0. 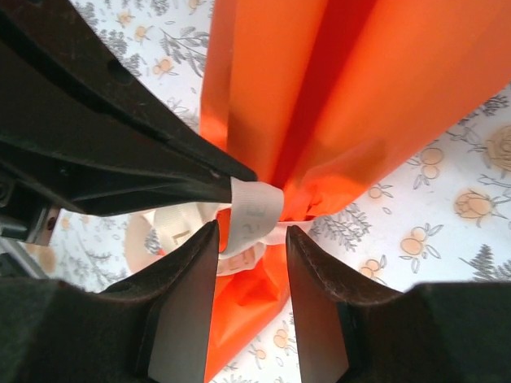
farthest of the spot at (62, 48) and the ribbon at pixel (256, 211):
the ribbon at pixel (256, 211)
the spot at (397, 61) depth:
14.1 cm
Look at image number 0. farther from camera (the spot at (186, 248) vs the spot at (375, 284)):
the spot at (186, 248)
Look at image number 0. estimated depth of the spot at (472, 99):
15.5 cm
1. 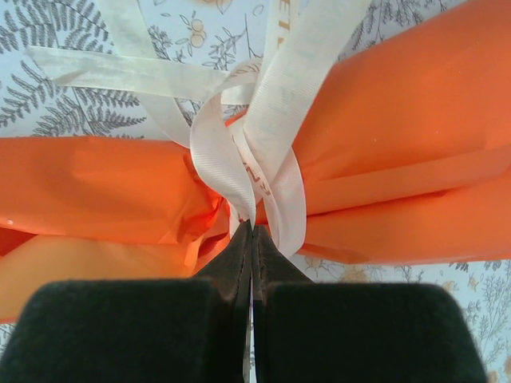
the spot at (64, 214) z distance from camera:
13.6 cm
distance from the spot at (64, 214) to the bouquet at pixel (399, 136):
18.2 cm
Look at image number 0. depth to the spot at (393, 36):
13.9 cm
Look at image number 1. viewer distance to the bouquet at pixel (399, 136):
18.7 cm
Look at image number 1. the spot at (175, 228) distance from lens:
16.3 cm
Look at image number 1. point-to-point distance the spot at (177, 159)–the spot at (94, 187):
4.5 cm
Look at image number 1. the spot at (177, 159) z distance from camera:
17.4 cm
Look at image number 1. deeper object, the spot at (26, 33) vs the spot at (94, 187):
the spot at (26, 33)
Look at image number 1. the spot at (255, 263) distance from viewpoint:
9.6 cm
